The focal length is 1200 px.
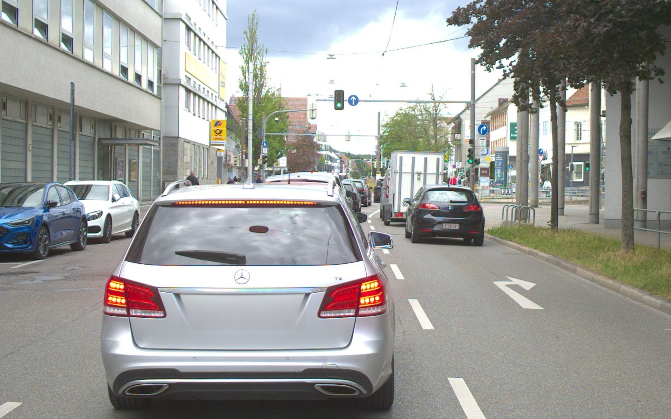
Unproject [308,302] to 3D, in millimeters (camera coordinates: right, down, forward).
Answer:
(-137, 539, 6698)

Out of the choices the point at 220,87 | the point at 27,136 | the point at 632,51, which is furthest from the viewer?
the point at 220,87

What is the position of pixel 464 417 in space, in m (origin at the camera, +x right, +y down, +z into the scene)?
(0.86, 1.37, 7.81)

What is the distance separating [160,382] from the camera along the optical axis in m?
6.69

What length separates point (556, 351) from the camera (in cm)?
1100

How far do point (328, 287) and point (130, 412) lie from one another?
5.62ft

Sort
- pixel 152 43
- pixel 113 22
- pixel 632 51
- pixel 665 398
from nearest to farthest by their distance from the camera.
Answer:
pixel 665 398, pixel 632 51, pixel 113 22, pixel 152 43

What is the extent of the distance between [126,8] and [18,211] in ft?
85.1

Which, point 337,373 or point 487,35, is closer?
point 337,373

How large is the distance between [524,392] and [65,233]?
15896 mm

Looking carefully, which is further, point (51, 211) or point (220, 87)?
point (220, 87)

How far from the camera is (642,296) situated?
16222 mm

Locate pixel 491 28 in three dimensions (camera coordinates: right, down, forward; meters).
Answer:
(4.24, -4.71, 32.05)

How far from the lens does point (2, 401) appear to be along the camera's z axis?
8.31m

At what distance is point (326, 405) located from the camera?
6.80m

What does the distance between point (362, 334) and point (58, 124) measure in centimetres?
3492

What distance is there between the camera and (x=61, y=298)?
50.2ft

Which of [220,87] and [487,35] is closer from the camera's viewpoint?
[487,35]

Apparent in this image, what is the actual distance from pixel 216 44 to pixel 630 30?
57270 millimetres

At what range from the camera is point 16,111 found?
35.4 m

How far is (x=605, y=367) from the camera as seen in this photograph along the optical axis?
1023 cm

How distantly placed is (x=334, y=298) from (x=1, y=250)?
45.6 ft

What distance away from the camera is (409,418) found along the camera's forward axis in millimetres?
7638
